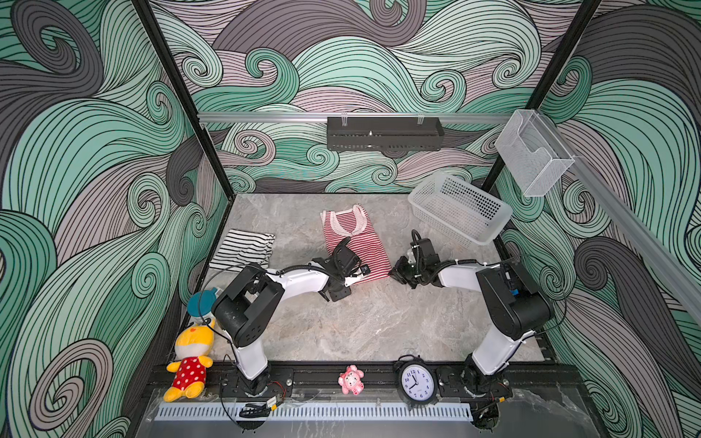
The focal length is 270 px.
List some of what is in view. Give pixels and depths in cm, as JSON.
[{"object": "white plastic laundry basket", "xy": [466, 211], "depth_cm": 115.8}, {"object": "yellow red plush doll", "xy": [199, 334], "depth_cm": 76.3}, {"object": "black base rail", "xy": [284, 380], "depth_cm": 74.8}]
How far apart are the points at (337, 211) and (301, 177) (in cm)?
24.6
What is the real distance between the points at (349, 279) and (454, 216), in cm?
59.1
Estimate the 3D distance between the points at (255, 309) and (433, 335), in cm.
61.1
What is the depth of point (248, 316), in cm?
46.7
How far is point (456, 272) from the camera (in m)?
0.64
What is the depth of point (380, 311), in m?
0.89
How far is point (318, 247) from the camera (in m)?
1.05
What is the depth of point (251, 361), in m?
0.59
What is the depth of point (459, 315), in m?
0.88
